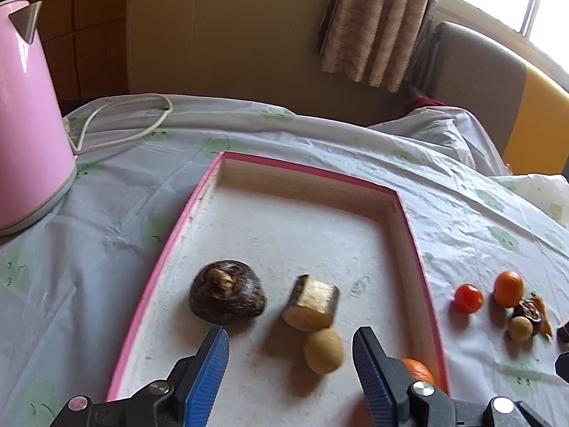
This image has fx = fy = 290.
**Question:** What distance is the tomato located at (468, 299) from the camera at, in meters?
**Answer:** I'd say 0.218 meters.

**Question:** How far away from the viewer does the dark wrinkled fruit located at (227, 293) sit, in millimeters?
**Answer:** It's roughly 165 millimeters from the lens.

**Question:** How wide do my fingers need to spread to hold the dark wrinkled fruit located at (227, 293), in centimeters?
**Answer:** Something like 4.7 centimeters.

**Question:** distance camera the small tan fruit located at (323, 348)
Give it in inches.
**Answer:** I'd estimate 6.2 inches.

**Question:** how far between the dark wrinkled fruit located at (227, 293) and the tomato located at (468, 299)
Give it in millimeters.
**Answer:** It comes to 203 millimeters.

